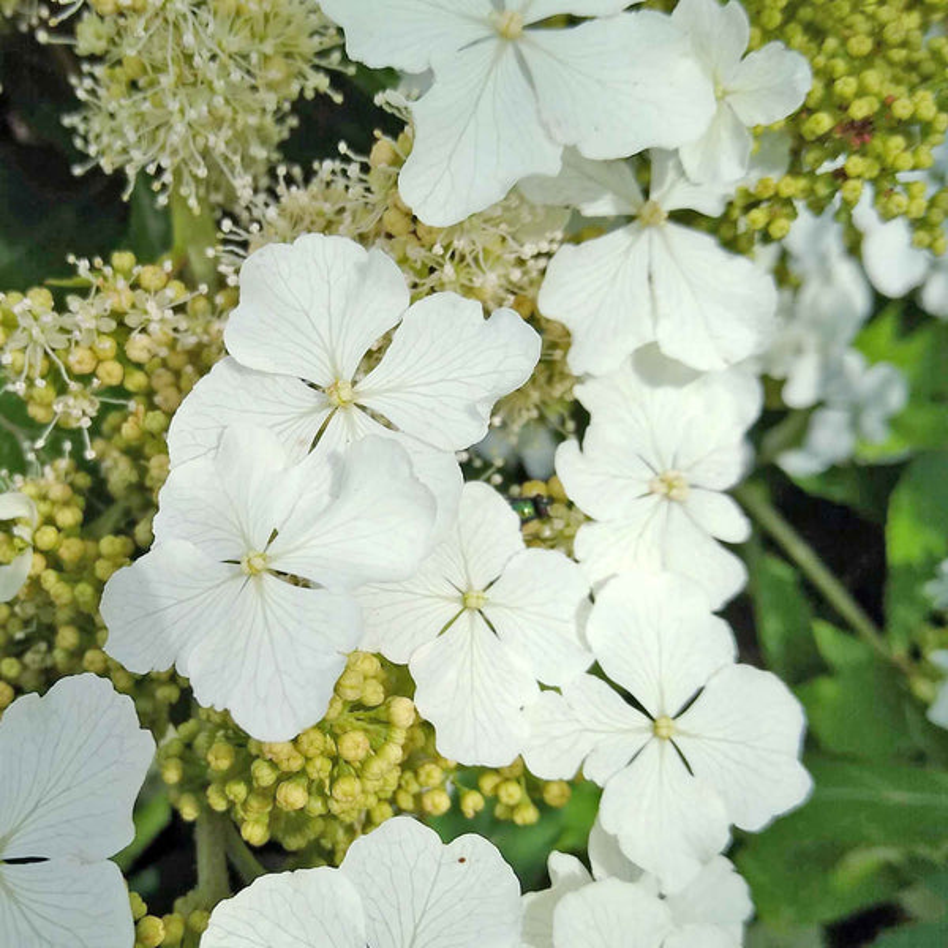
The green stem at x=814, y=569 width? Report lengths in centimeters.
0.3 centimeters
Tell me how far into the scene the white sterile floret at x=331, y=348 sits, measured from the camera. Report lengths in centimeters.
17.7 centimeters
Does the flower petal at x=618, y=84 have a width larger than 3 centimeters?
No
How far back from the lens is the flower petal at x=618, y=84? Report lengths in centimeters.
17.6 centimeters
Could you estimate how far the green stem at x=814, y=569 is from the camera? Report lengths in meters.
0.238 meters
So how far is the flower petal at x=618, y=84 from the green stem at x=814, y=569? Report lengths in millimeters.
85 millimeters
